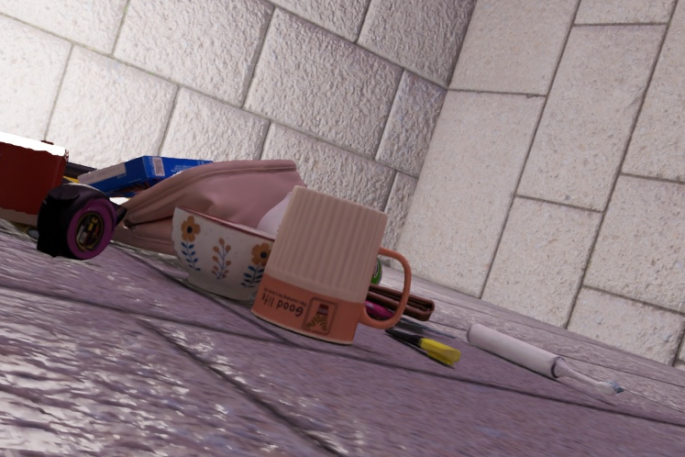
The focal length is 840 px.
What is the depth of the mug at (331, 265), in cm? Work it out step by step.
Opposite edges: (272, 249), (410, 295)
Physical span across the line of sight: about 11.4 cm
Apparent span = sqrt((410 - 272)^2 + (295 - 249)^2) = 145 px
Depth = focal length * physical span / apparent span = 840 * 11.4 / 145 = 66.0 cm
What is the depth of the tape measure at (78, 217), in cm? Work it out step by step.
Opposite edges: (36, 221), (119, 221)
Physical span across the line of sight: about 6.2 cm
Apparent span = 119 - 36 = 83 px
Depth = focal length * physical span / apparent span = 840 * 6.2 / 83 = 62.7 cm
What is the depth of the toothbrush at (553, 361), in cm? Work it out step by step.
Opposite edges: (466, 331), (618, 393)
Physical span across the line of sight: about 18.2 cm
Apparent span = sqrt((618 - 466)^2 + (393 - 331)^2) = 164 px
Depth = focal length * physical span / apparent span = 840 * 18.2 / 164 = 93.2 cm
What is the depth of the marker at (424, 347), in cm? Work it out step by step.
Opposite edges: (388, 329), (458, 361)
Physical span across the line of sight: about 7.1 cm
Apparent span = sqrt((458 - 388)^2 + (361 - 329)^2) = 77 px
Depth = focal length * physical span / apparent span = 840 * 7.1 / 77 = 77.5 cm
